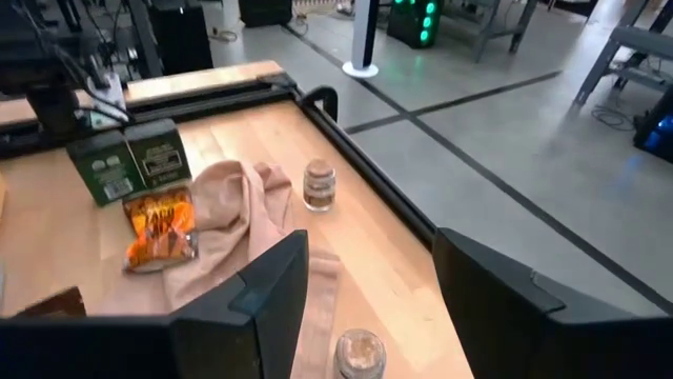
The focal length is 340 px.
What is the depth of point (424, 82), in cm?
282.1
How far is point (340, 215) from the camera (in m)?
0.444
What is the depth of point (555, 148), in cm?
220.1
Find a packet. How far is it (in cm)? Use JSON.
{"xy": [160, 211], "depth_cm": 41.0}
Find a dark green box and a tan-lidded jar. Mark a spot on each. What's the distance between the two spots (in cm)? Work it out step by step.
Dark green box: pixel (101, 157), depth ≈ 39.6 cm
Tan-lidded jar: pixel (319, 173), depth ≈ 41.8 cm
Difference in the image plane ≈ 25.4 cm
Depth difference = 41.8 - 39.6 = 2.2 cm
Straight-line distance = √(difference in the image plane² + depth difference²) = √(25.4² + 2.2²) = 25.5 cm
